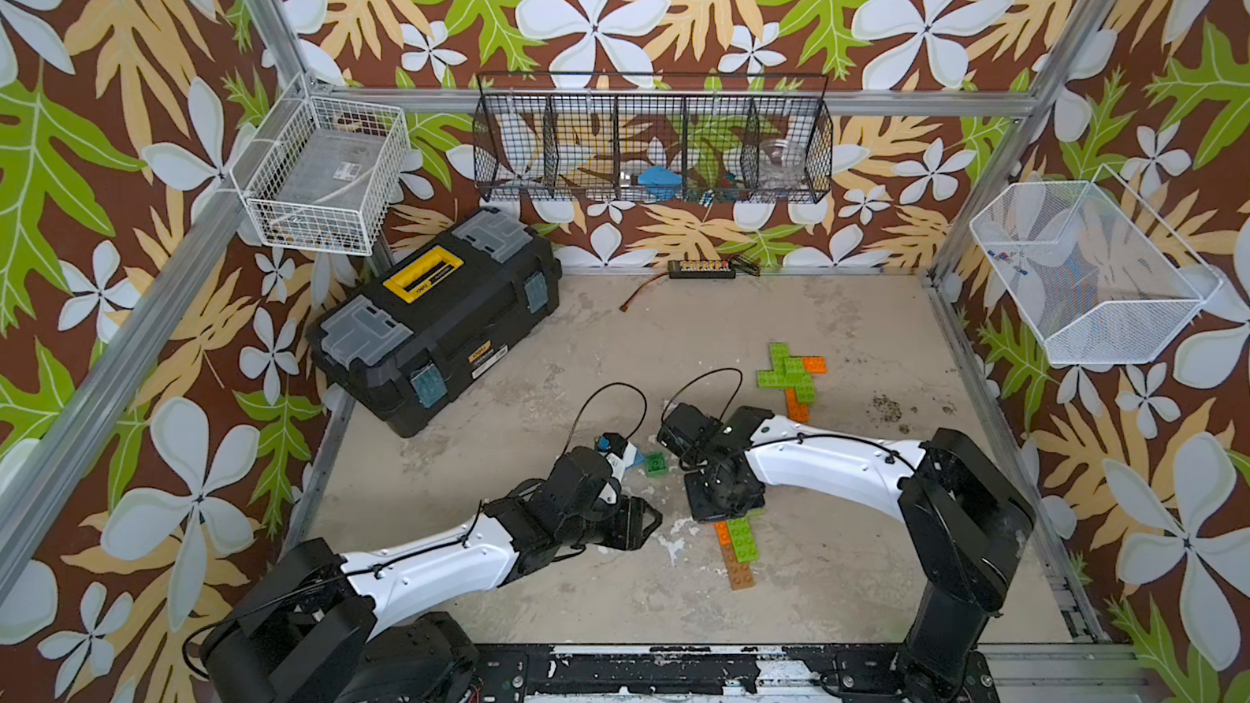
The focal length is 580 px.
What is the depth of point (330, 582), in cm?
46.5
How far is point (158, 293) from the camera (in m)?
0.64
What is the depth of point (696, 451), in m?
0.71
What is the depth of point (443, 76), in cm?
93.4
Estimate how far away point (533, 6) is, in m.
0.85
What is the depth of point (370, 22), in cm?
87.2
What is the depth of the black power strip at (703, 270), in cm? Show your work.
Endpoints: (668, 270), (738, 270)
Actual size: about 14.8 cm
Apparent size = 738 - 668 = 70 px
Depth = focal length * actual size / apparent size = 580 * 14.8 / 70 = 122.6 cm
